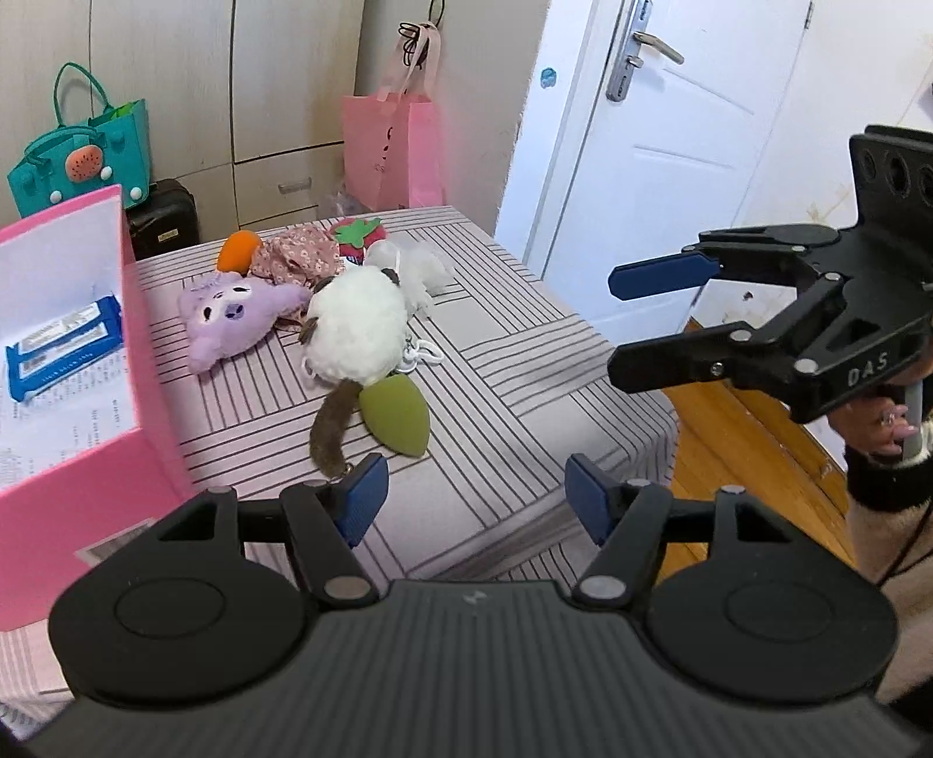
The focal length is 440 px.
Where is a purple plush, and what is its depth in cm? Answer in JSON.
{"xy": [228, 311], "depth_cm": 28.0}
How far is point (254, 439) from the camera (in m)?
0.254
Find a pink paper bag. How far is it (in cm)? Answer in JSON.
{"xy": [393, 146], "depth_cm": 78.8}
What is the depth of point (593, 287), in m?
1.026
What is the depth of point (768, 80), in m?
0.801
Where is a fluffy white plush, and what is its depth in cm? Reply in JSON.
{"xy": [357, 340], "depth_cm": 26.4}
